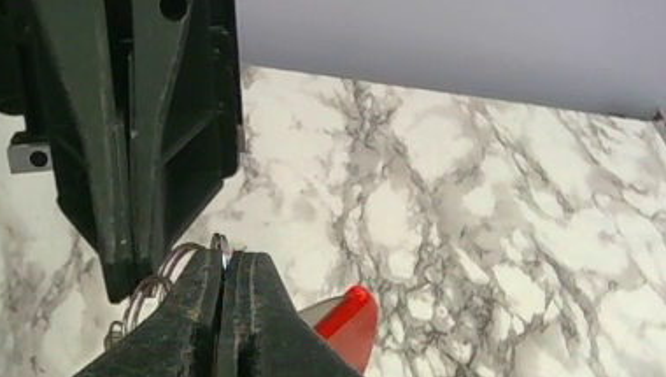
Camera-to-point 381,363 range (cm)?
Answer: 56.0 cm
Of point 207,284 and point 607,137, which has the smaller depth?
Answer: point 207,284
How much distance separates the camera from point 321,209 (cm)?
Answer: 65.6 cm
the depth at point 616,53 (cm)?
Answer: 88.4 cm
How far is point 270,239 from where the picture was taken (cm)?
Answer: 61.6 cm
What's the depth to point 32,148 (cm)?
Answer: 24.3 cm
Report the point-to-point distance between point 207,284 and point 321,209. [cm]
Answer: 53.4 cm
